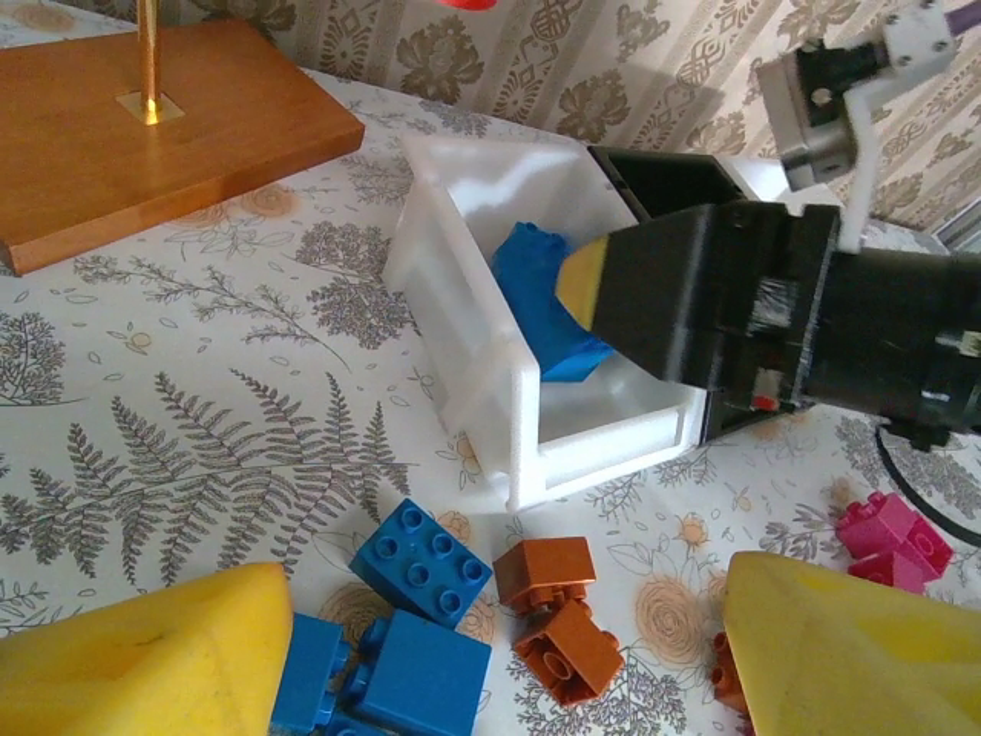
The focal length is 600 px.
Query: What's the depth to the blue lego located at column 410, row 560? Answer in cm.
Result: 23.4 centimetres
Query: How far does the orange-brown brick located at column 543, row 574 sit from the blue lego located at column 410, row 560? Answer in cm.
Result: 5.4 centimetres
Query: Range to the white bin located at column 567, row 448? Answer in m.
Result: 0.265 metres
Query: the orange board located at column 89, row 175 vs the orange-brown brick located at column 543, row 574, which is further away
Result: the orange board
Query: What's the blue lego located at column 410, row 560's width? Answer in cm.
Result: 4.7 centimetres
